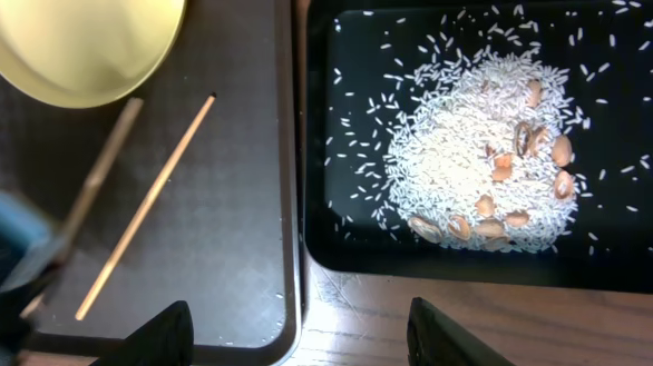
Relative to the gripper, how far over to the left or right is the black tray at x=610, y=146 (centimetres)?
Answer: 20.9 cm right.
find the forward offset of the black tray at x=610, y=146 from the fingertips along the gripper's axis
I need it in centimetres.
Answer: 16.0 cm.
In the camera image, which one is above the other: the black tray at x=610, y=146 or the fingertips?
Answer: The black tray at x=610, y=146.
